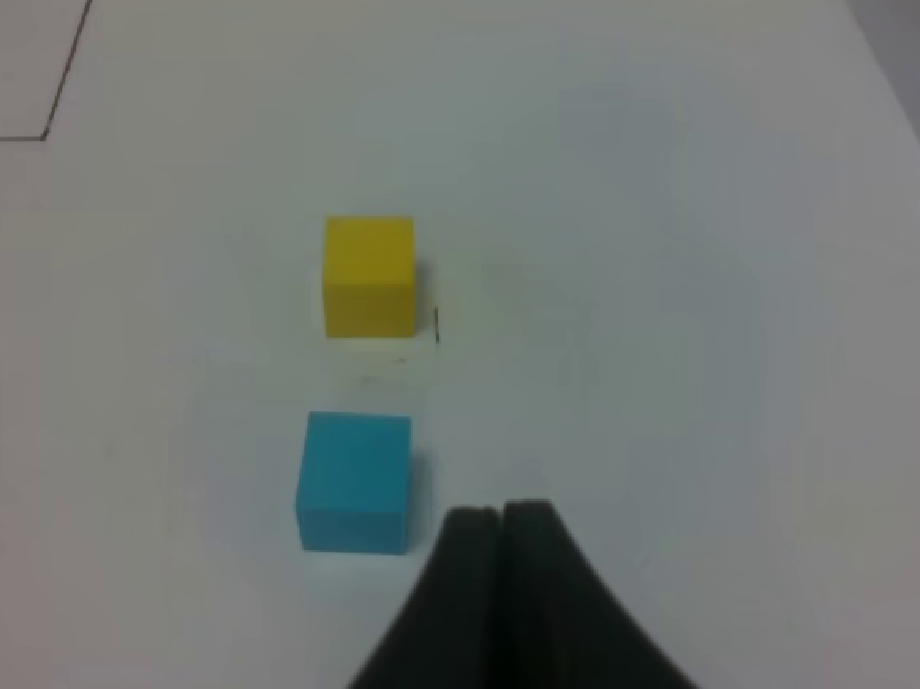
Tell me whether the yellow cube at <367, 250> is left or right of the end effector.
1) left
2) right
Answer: 1
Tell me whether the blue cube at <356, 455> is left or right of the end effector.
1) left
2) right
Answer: 1
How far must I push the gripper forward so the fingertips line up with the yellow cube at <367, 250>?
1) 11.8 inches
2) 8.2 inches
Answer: 1
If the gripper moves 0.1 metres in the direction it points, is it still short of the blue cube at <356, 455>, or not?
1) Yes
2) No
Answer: 1
